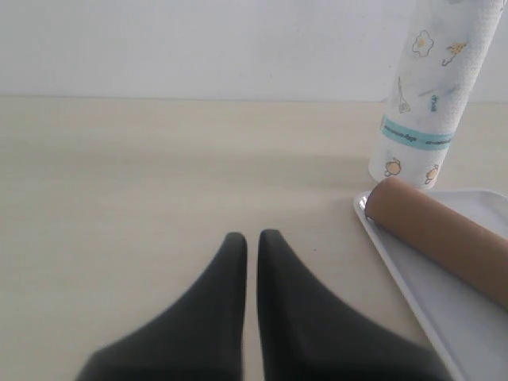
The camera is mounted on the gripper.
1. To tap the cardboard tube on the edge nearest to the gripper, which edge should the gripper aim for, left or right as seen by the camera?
Left
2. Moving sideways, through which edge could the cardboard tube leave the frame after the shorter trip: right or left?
Right
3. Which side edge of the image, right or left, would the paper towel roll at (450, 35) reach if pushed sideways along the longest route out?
Left
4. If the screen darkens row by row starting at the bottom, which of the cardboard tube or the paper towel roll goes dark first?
The cardboard tube
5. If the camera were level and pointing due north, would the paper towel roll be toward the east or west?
East
